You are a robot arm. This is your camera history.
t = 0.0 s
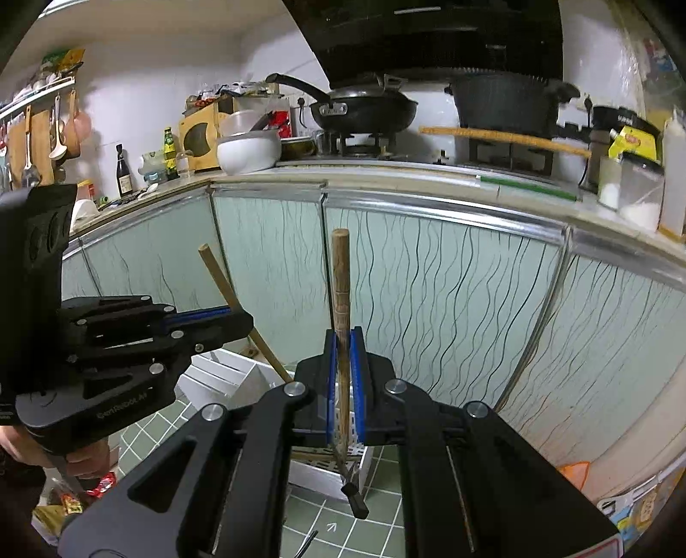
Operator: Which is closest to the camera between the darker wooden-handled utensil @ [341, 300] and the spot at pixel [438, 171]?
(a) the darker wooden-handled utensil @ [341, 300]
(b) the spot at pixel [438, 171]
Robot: a
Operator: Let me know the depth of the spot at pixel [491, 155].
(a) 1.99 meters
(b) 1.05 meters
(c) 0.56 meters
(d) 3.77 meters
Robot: c
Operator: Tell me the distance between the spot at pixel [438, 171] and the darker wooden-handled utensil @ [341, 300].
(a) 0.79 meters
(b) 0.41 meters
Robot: b
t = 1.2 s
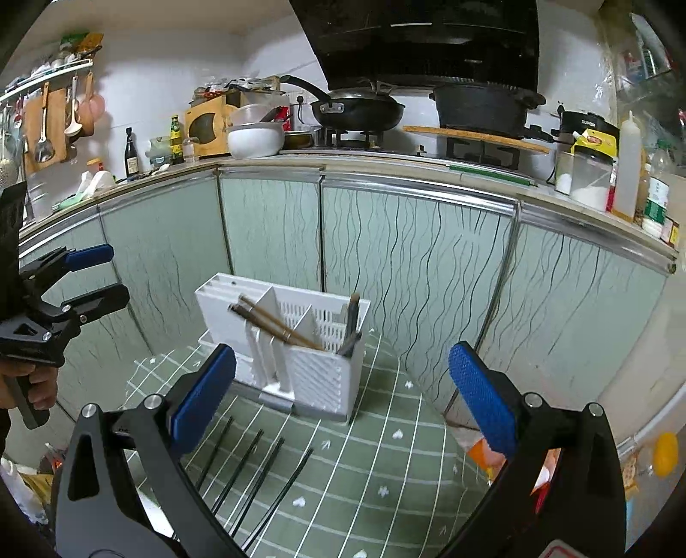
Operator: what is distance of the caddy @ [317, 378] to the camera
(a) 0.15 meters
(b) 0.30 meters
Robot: b
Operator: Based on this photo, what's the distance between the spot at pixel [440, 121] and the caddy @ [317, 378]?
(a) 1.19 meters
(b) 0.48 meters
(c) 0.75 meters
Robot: c
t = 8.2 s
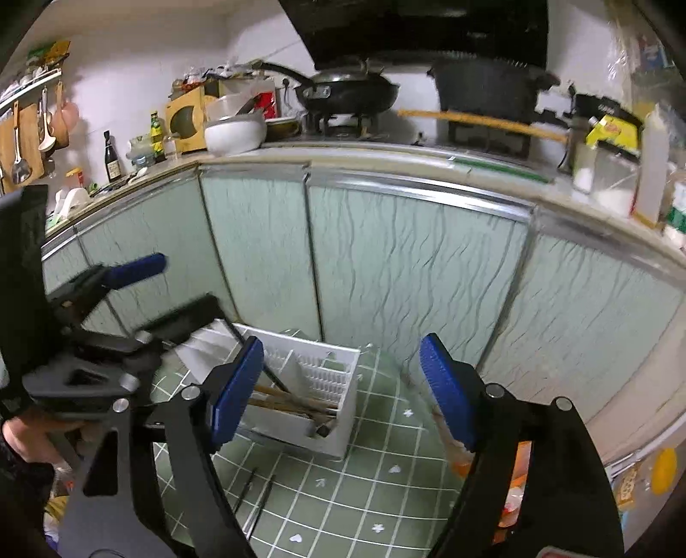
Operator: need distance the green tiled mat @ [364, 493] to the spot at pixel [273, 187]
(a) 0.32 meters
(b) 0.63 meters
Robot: b
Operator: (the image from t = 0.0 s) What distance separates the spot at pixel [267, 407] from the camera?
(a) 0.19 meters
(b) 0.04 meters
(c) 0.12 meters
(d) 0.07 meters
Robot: d
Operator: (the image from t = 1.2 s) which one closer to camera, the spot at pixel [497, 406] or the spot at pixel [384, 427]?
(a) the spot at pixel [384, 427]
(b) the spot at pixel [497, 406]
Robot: b
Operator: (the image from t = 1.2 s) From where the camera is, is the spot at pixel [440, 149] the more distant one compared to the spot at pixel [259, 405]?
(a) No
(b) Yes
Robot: b
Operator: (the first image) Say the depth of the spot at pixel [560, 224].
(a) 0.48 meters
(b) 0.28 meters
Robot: b
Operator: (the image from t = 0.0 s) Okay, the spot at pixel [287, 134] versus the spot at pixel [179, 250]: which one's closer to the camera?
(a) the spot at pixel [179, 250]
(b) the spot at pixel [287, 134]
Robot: a
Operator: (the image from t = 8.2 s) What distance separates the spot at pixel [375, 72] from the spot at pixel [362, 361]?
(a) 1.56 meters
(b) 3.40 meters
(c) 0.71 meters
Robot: c
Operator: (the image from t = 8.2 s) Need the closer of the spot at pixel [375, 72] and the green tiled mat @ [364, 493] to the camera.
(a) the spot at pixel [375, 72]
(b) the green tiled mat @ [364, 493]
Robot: b
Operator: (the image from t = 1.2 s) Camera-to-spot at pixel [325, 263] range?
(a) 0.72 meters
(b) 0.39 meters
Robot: a
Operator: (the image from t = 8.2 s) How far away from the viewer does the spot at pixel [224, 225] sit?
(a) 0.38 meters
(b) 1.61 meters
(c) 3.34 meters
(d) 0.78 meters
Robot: d
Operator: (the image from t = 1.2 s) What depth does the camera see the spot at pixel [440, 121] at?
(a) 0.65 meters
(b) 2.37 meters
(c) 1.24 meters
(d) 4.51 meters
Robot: a
